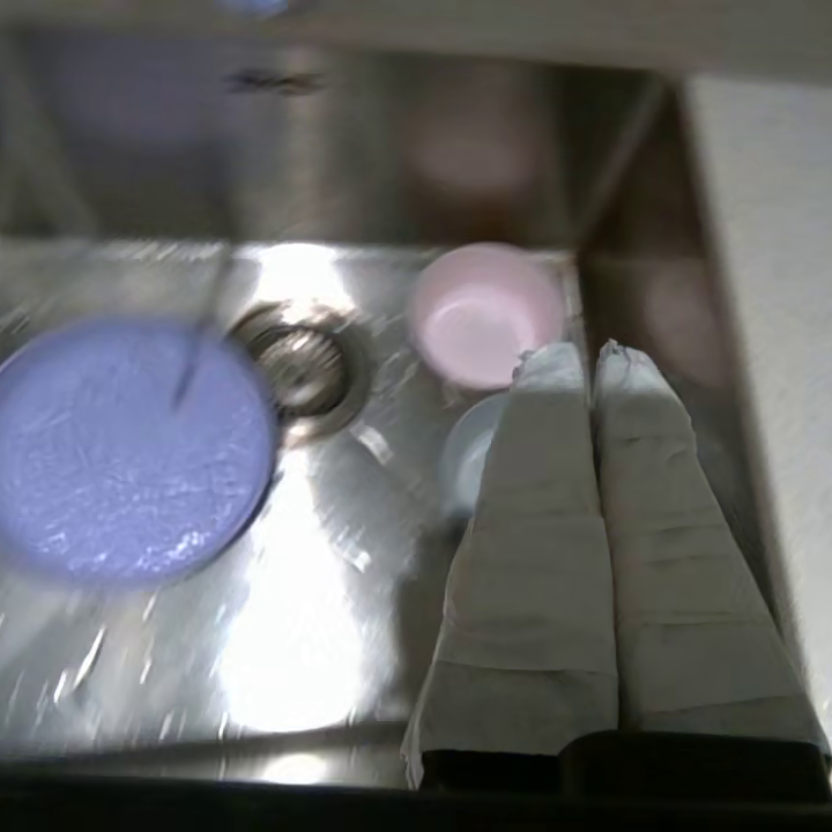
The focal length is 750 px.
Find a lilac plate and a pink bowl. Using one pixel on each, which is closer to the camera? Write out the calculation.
Lilac plate: pixel (121, 475), depth ≈ 52.8 cm
Pink bowl: pixel (487, 302), depth ≈ 62.6 cm
Depths: 52.8 < 62.6
Closer to the camera: lilac plate
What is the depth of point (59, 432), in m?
0.53
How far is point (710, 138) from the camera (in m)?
0.46
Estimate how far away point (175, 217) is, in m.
0.57
